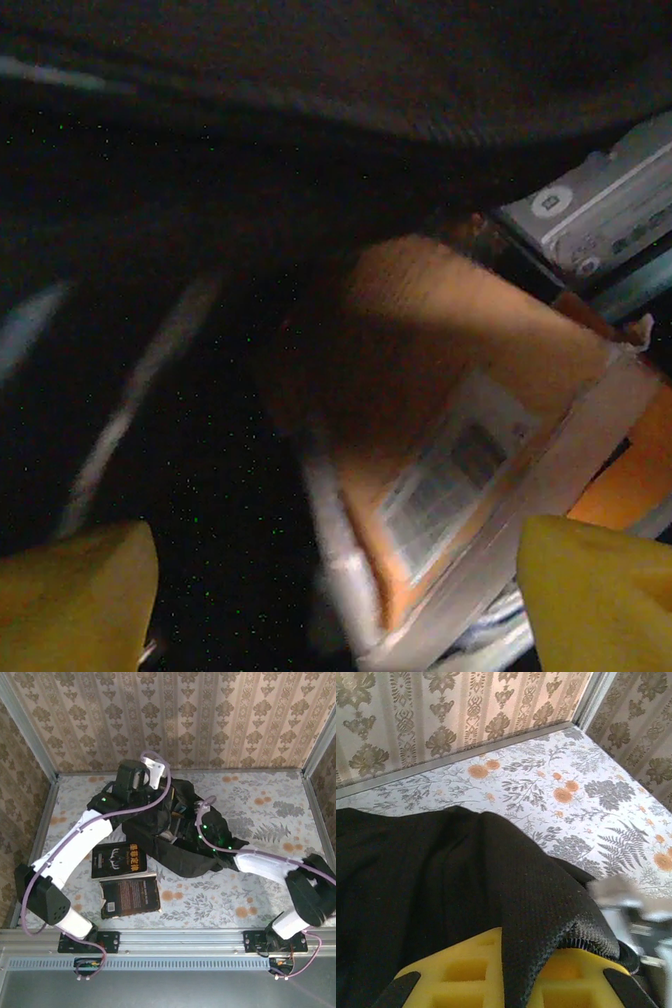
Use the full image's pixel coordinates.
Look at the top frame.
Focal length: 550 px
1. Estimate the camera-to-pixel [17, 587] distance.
About 7.0 centimetres
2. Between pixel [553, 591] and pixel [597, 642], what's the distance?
About 1.2 centimetres
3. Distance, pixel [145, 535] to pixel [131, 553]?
About 0.6 centimetres
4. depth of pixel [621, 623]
About 6.3 centimetres
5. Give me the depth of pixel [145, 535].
About 8.9 centimetres
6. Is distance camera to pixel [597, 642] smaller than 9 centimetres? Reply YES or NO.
YES
